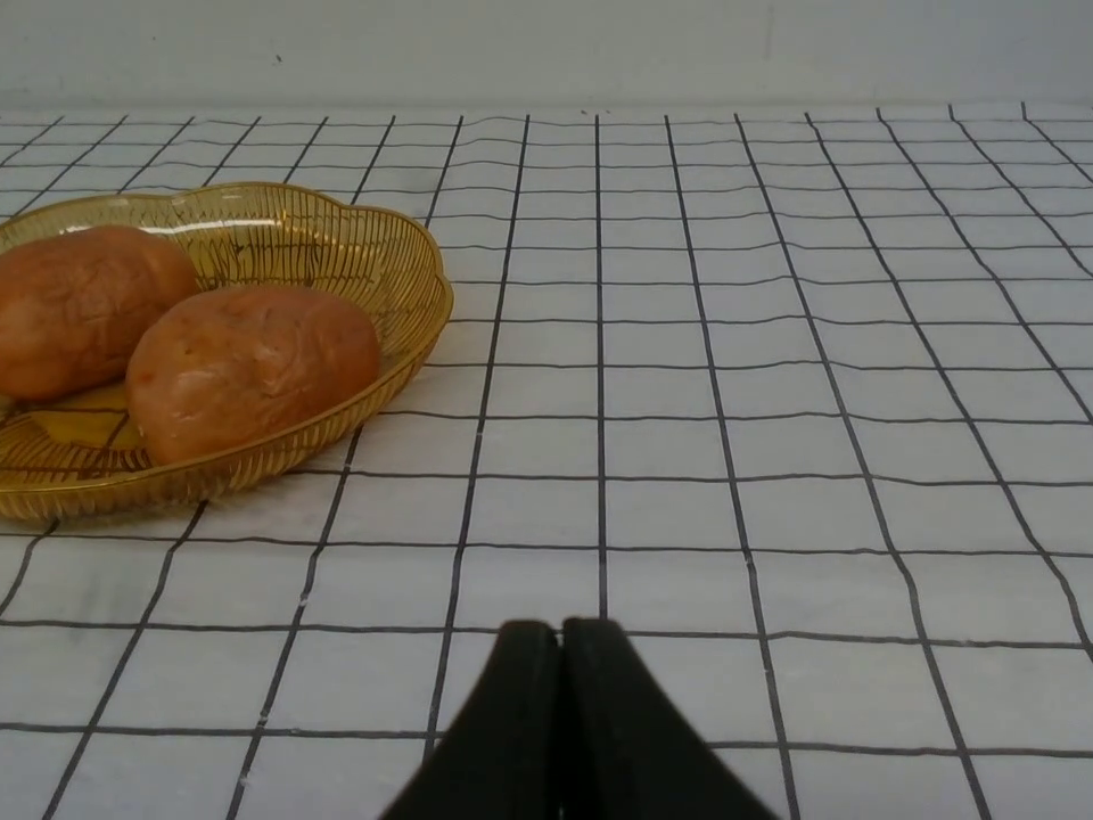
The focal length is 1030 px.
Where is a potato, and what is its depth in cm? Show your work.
Position in the image: (66, 297)
Opposite edges: (53, 237), (99, 384)
Apparent size = √((99 - 53)² + (384 - 237)²) = 154 px
Actual size ≈ 6.1 cm
Distance from the camera = focal length × actual size / apparent size = 1030 × 6.1 / 154 = 40.8 cm
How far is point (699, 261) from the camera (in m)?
0.551
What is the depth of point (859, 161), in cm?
67.3
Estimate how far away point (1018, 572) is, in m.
0.352
